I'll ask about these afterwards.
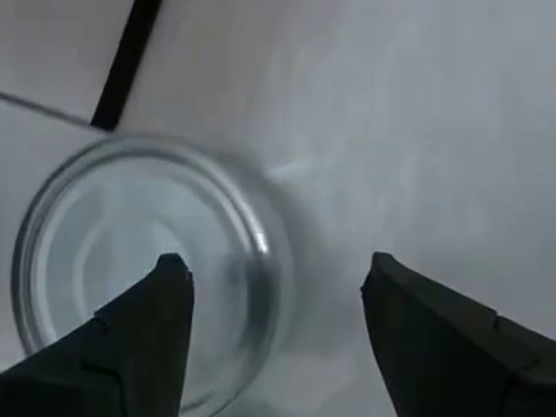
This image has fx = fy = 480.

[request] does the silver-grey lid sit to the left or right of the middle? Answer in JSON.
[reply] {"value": "left"}
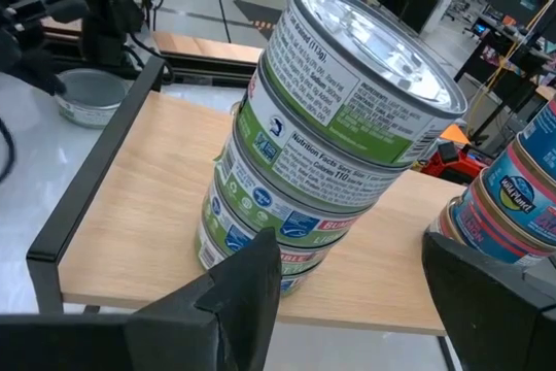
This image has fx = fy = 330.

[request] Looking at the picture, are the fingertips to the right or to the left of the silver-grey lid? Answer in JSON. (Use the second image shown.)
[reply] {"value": "left"}
